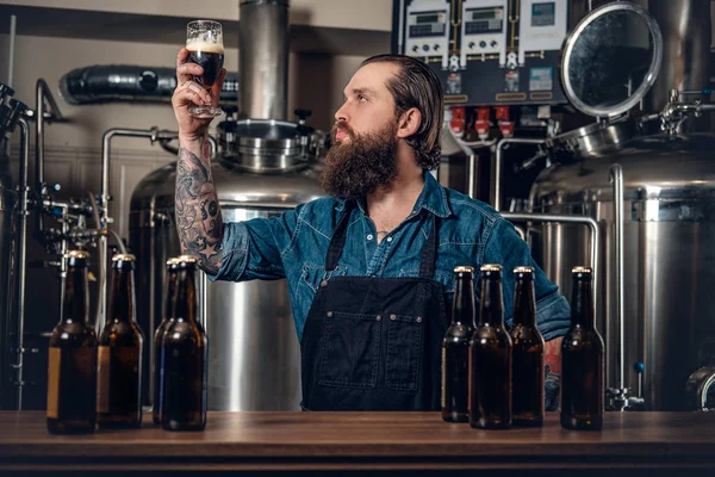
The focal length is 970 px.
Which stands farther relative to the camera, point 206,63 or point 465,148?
point 465,148

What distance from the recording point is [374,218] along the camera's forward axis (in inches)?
97.7

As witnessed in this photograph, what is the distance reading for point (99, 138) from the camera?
19.4 feet

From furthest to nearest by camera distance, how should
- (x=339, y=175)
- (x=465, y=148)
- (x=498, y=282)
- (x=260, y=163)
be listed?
(x=465, y=148)
(x=260, y=163)
(x=339, y=175)
(x=498, y=282)

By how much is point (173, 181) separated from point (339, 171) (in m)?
2.34

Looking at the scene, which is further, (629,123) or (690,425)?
(629,123)

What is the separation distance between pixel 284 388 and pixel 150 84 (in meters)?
2.22

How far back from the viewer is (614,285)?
169 inches

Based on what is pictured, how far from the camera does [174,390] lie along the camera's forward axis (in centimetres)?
148

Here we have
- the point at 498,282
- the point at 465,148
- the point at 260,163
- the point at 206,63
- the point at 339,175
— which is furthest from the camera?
the point at 465,148

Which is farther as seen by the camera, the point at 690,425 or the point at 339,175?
the point at 339,175

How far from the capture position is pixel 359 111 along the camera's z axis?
2.57m

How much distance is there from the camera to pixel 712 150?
4176 mm

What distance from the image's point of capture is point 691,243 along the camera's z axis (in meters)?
4.10

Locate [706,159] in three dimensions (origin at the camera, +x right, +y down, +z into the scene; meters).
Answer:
(1.49, -0.34, 4.13)

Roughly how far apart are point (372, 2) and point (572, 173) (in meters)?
1.90

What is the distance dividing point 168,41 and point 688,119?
317 cm

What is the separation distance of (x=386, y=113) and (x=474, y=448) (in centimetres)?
137

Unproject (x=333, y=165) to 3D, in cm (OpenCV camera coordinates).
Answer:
(-6, -19, 252)

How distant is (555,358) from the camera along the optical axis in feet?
7.54

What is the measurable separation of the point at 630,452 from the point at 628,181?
3.00 metres

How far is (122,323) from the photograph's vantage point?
1577mm

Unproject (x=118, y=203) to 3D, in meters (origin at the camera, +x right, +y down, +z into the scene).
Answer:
(-1.46, -0.21, 5.89)
